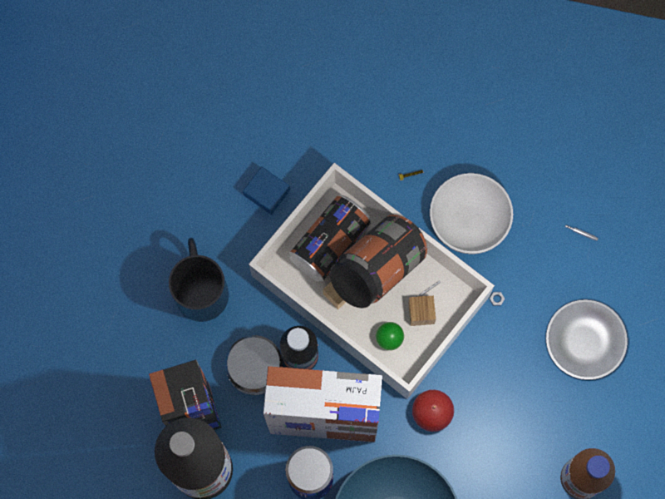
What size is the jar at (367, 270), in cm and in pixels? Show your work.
Real size ≈ 15.2 cm
Edges: (339, 296), (417, 226)
Apparent size = √((417 - 339)² + (296 - 226)²) = 105 px
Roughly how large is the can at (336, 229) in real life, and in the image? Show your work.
Real size ≈ 12.7 cm
Edges: (303, 270), (357, 204)
Apparent size = √((357 - 303)² + (270 - 204)²) = 85 px
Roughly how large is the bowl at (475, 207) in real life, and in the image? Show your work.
Real size ≈ 12.2 cm
Edges: (442, 241), (499, 184)
Apparent size = √((499 - 442)² + (241 - 184)²) = 81 px
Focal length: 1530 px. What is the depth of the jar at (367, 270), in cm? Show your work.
Depth = focal length × real size / apparent size = 1530 × 15.2 / 105 = 221.5 cm
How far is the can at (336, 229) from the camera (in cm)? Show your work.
Depth = focal length × real size / apparent size = 1530 × 12.7 / 85 = 228.6 cm
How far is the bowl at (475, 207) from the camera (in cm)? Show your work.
Depth = focal length × real size / apparent size = 1530 × 12.2 / 81 = 230.4 cm
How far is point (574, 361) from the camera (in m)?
2.274
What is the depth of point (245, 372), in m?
2.242
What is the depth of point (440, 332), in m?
2.287
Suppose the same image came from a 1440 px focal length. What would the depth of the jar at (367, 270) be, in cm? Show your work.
Depth = focal length × real size / apparent size = 1440 × 15.2 / 105 = 208.5 cm
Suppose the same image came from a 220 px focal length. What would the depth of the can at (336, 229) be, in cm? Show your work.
Depth = focal length × real size / apparent size = 220 × 12.7 / 85 = 32.9 cm
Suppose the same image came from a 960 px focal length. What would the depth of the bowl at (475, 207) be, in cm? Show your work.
Depth = focal length × real size / apparent size = 960 × 12.2 / 81 = 144.6 cm
